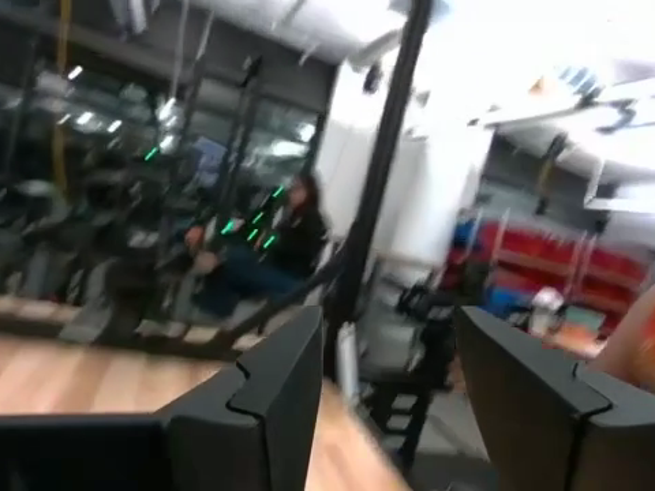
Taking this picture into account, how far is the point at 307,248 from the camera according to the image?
2.38 m

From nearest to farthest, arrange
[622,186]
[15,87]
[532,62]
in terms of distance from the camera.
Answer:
[532,62]
[15,87]
[622,186]

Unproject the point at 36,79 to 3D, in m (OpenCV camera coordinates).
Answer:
(-2.580, -1.472, 4.034)

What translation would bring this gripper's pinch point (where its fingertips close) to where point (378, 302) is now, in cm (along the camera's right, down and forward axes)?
(49.8, 54.2, 425.8)

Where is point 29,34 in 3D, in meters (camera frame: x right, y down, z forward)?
(-2.609, -1.849, 3.992)

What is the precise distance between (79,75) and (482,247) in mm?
4292

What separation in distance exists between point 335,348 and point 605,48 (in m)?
3.30

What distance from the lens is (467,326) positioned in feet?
0.32

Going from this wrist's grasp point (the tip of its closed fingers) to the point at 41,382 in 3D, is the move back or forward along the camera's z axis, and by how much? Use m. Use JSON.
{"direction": "forward", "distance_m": 0.456}

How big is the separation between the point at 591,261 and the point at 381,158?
5051 millimetres

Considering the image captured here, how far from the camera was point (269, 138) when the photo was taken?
486.2 centimetres

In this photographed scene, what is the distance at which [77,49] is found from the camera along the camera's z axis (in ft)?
13.49

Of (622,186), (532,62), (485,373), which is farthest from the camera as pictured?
(622,186)

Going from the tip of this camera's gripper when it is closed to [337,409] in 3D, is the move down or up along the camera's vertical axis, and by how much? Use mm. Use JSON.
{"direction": "down", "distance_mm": 241}

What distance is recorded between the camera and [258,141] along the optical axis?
190.55 inches

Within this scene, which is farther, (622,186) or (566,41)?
(622,186)

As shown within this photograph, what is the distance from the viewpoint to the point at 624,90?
8.660 feet

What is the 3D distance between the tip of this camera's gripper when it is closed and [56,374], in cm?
62.9

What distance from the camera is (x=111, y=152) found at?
4.25 m

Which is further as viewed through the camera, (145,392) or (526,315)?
(526,315)

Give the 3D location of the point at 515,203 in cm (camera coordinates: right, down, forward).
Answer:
(214.6, -47.5, 493.7)

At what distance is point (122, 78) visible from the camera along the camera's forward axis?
4.24 m

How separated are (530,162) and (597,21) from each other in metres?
2.33

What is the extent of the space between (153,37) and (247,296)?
3.10 m

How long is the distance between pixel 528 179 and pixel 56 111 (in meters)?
4.86

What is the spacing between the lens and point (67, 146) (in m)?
4.15

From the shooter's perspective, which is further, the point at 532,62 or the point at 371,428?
the point at 532,62
